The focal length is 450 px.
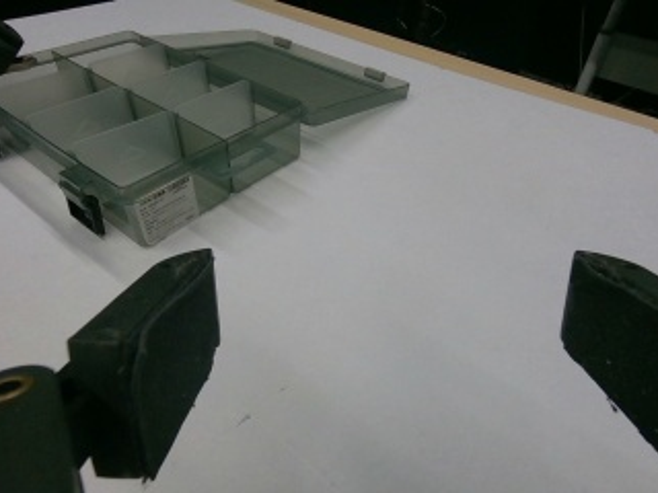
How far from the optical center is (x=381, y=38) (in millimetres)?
504

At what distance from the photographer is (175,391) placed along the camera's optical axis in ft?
0.251

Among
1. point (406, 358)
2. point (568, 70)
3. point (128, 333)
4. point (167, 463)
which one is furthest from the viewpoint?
point (568, 70)

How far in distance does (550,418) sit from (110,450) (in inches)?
6.66

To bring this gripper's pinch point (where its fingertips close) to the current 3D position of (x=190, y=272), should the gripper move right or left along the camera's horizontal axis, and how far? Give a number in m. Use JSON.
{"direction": "left", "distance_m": 0.040}

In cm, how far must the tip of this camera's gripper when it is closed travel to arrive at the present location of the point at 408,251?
13.9

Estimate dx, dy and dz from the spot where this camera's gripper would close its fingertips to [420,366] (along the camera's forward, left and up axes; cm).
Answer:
(8.2, -2.6, -4.6)

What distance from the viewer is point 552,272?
0.238m

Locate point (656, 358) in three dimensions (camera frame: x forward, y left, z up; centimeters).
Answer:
(6.8, -5.2, -1.8)

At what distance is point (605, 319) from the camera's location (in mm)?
80

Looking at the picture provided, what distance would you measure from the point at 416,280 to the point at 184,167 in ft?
0.444

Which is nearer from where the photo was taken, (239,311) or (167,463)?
(167,463)

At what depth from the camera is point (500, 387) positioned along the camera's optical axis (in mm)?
187

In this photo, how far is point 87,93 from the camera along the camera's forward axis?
32.6 centimetres

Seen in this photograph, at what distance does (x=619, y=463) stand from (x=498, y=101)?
1.025 ft

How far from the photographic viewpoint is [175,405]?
77 mm

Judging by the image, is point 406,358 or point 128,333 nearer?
point 128,333

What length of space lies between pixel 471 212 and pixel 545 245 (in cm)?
4.7

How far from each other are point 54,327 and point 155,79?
18.3cm

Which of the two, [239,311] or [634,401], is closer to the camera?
[634,401]

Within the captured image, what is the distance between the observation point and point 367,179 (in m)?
0.298

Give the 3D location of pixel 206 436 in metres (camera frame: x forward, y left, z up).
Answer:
(0.171, 0.046, -0.072)

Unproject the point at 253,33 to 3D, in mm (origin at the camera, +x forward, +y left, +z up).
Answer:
(471, 78, 223)

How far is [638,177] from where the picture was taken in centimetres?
30.6

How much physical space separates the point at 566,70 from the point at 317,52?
1.643 metres

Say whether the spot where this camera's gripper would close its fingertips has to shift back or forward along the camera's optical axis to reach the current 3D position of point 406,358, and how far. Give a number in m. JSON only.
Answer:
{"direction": "forward", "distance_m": 0.085}

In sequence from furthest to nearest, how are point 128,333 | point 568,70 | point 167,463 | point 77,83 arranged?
point 568,70
point 77,83
point 167,463
point 128,333
